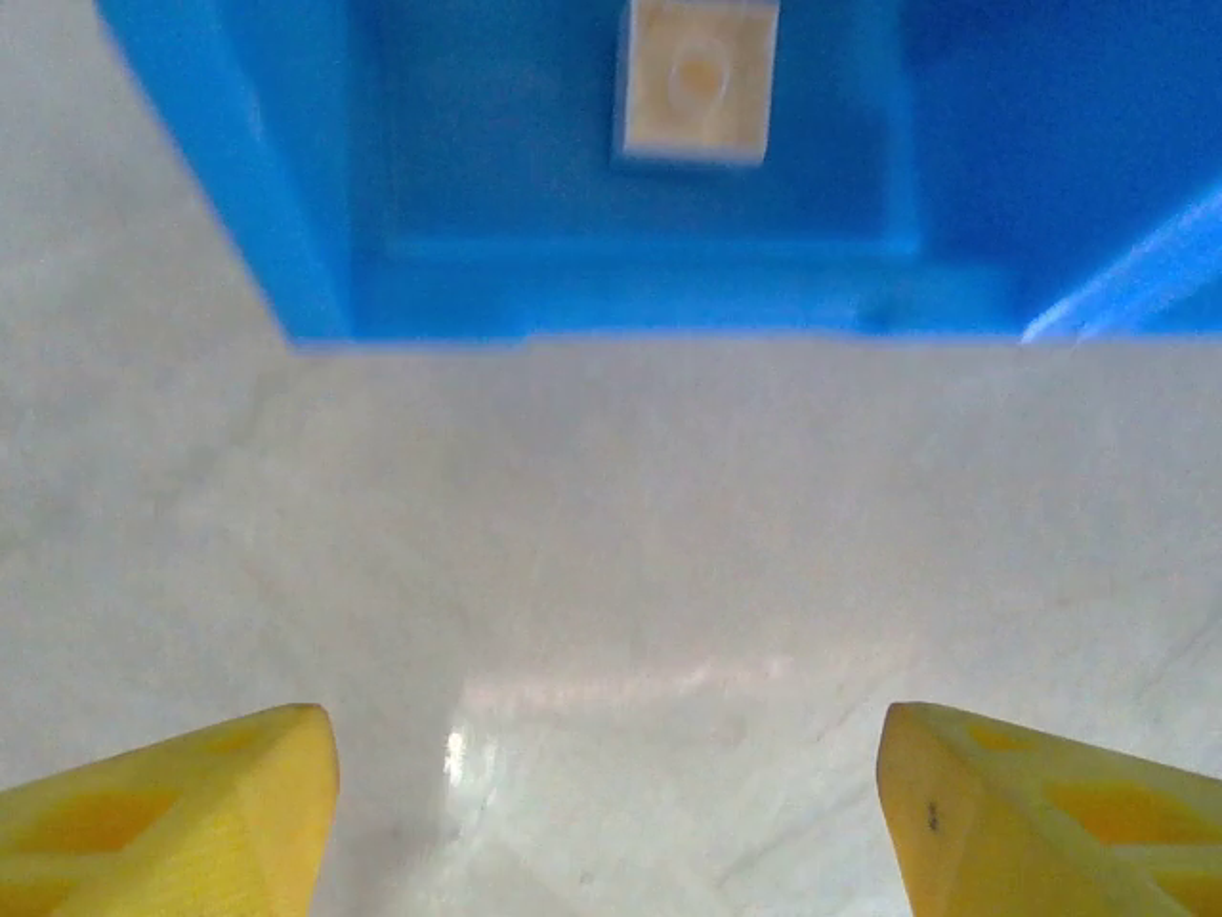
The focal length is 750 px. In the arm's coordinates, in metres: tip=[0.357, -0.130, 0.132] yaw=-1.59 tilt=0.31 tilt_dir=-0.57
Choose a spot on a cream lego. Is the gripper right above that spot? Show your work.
Cream lego: pixel (697, 77)
Where the gripper would land: (533, 513)
Gap right in the image: about 0.035 m
Gap up in the image: about 0.102 m
Image right, in the arm's axes = (cos(yaw), sin(yaw)) = (cos(-1.59), sin(-1.59)) = (-0.019, -1.000)
Image up, in the arm's axes = (-sin(yaw), cos(yaw)) = (1.000, -0.019)
Move = gap right * image right + gap up * image up = 0.035 * (-0.019, -1.000) + 0.102 * (1.000, -0.019) = (0.101, -0.037) m
New position = tip + move = (0.357, -0.130) + (0.101, -0.037) = (0.458, -0.167) m
Distance to move = sqrt(0.101^2 + (-0.037)^2) = 0.108 m
Lined up (within 0.02 m)? 0.108 >= 0.02, so no
